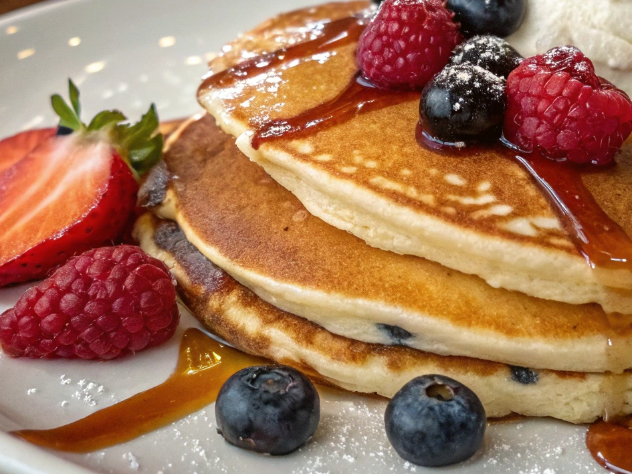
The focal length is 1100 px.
[request] I'm about to grab the blueberry seen at <267, 409>. How wide is it in cm?
[reply] It measures about 1.3 cm.
[request] Order the strawberry half seen at <53, 200> and the blueberry seen at <267, 409> by distance to the camera: which is closest?
[reply] The blueberry is nearer.
[request] How far does the bottom pancake seen at <481, 375> lie from the point of view of this shot in cm?
[reply] I'd say 15.9 cm.
